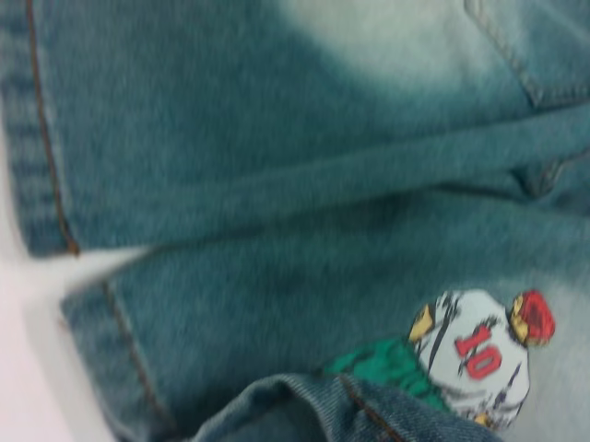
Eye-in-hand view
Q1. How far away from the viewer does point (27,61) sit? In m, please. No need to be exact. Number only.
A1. 0.21

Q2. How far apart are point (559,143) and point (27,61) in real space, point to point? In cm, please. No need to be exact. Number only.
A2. 23

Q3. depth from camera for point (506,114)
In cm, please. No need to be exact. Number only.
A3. 30

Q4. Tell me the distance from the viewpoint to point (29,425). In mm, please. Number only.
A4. 176

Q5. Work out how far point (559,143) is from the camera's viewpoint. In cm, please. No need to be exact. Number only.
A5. 27

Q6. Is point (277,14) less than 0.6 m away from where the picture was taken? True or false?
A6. true

